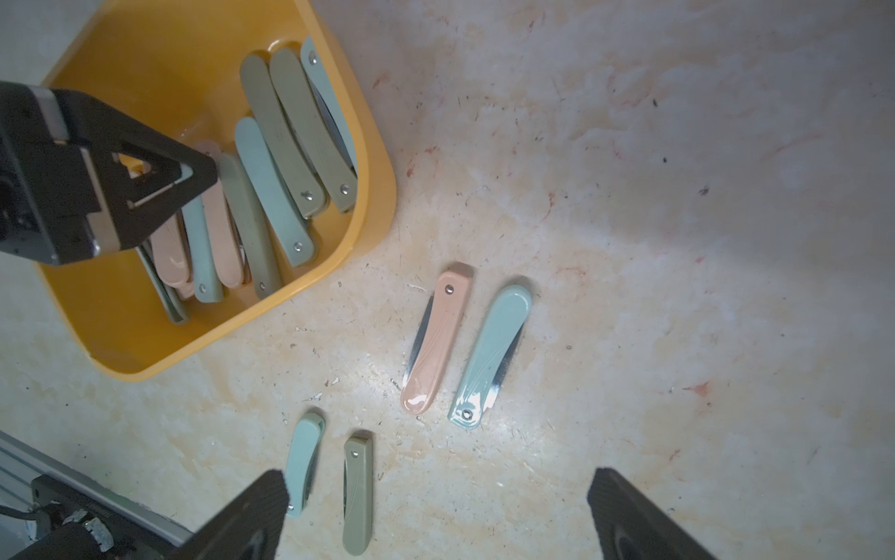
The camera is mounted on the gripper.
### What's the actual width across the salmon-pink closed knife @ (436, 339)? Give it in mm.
That'd be about 25 mm.

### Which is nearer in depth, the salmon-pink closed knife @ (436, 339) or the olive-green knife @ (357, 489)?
It looks like the salmon-pink closed knife is nearer.

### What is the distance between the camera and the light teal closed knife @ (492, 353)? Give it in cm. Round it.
Approximately 20 cm.

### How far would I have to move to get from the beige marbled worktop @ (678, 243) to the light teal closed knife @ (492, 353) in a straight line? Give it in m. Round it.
It's about 0.12 m.

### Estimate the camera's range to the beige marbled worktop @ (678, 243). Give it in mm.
Close to 171 mm.

